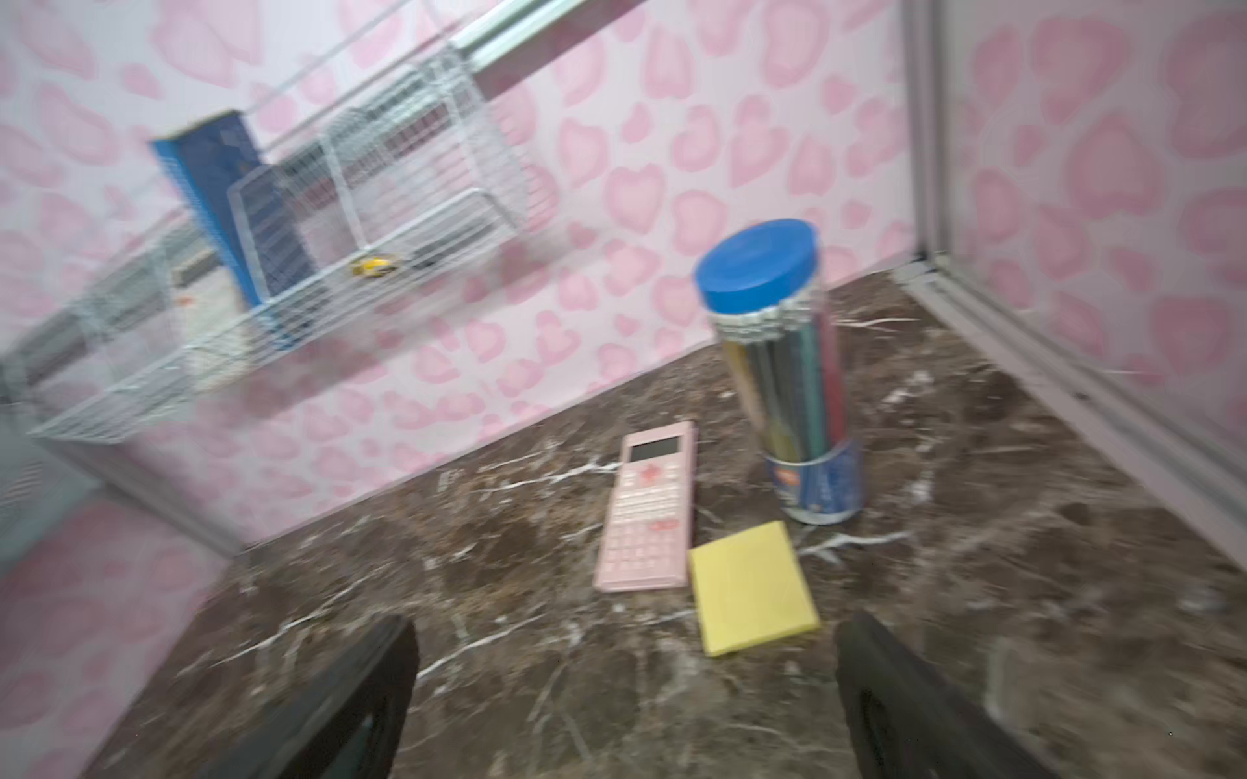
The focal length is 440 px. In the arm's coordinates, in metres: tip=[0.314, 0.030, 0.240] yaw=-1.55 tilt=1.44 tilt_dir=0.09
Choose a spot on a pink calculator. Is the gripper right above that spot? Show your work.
Pink calculator: at (647, 537)
Going straight down, the gripper lands: below the picture
Gap right in the picture ≈ -0.077 m
Gap up in the picture ≈ 0.194 m
Picture right, in the arm's axes = (cos(yaw), sin(yaw)) = (cos(-1.55), sin(-1.55)) = (0.021, -1.000)
Picture up, in the arm's axes = (-sin(yaw), cos(yaw)) = (1.000, 0.021)
Move = gap right × picture right + gap up × picture up = -0.077 × (0.021, -1.000) + 0.194 × (1.000, 0.021) = (0.192, 0.081) m
Goal = tip + move = (0.314, 0.030) + (0.192, 0.081) = (0.506, 0.111) m
Length of the move = √(0.192² + 0.081²) = 0.208 m
Lined up (within 0.02 m)? 0.208 ≥ 0.02, so no
